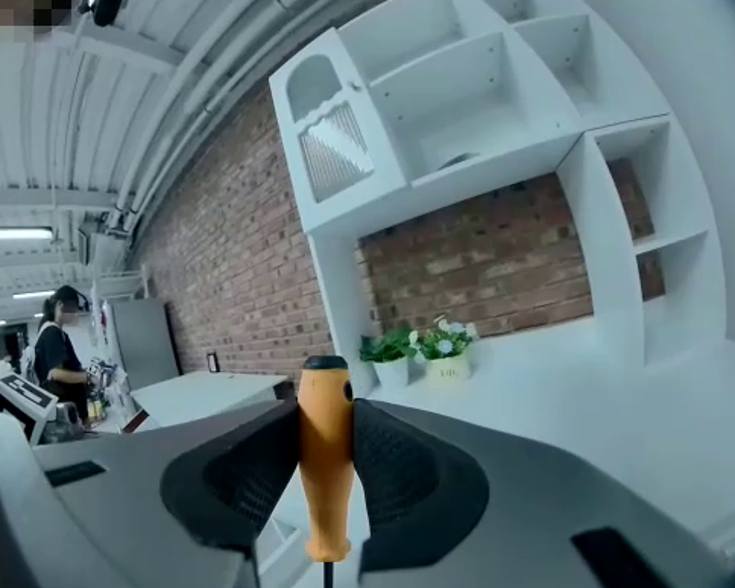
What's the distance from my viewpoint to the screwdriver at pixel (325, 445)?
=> 0.094 metres.
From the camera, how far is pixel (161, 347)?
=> 1.579 metres.
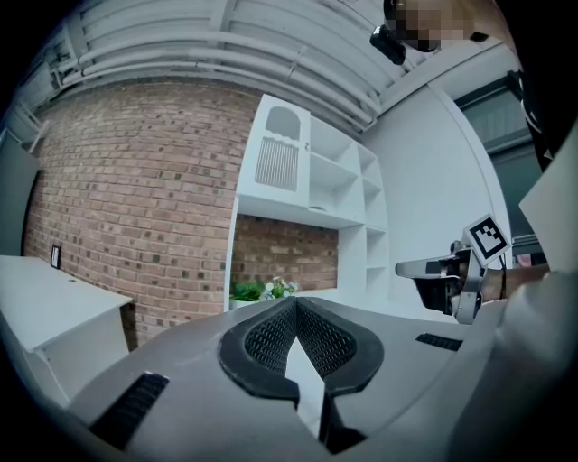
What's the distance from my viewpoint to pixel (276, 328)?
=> 0.080 metres.
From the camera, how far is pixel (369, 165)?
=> 1.036 metres.
